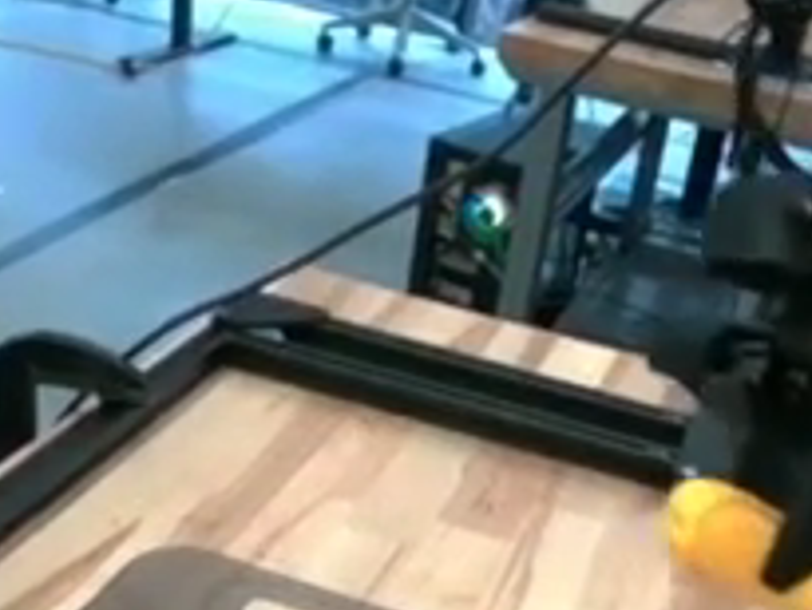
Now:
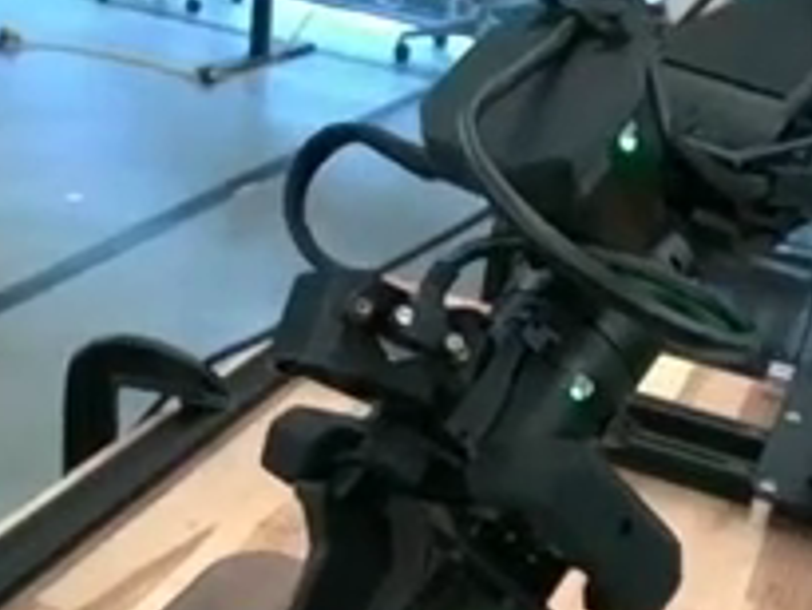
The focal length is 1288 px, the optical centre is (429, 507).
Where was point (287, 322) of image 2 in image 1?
moved
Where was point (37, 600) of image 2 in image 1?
out of view
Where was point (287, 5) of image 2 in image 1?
out of view
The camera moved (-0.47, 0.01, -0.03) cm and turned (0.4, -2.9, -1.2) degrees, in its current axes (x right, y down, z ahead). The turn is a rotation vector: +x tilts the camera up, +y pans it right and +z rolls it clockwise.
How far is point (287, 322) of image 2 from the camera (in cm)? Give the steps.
Match in image 1: it moved, so can't triangulate
Depth: about 40.5 cm
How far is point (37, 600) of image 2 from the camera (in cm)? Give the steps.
Match in image 1: out of view, so can't triangulate
Depth: about 60.3 cm
